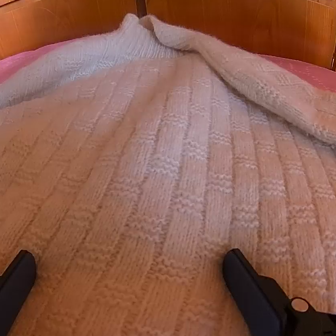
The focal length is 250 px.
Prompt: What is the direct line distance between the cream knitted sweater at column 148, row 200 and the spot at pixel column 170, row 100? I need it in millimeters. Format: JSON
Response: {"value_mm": 90}

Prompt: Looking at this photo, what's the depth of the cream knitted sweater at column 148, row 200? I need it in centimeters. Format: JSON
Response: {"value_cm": 12.4}

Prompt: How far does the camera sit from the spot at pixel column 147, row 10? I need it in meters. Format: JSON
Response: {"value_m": 0.405}

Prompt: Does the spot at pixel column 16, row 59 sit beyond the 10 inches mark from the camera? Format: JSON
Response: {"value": true}

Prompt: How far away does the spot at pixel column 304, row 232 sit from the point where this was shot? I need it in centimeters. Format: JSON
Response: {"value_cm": 11.0}

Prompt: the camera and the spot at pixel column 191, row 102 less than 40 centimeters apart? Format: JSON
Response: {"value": true}

